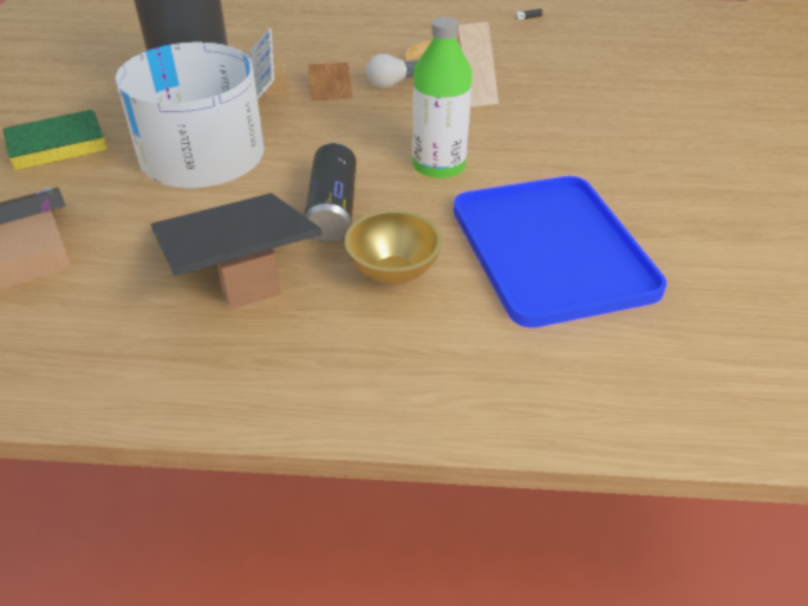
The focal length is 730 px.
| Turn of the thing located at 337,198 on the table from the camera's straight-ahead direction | 1° |
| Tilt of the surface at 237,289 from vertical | 0° |
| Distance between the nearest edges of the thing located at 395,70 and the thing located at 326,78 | 1 inch |
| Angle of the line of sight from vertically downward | 46° |
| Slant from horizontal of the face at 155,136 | 90° |
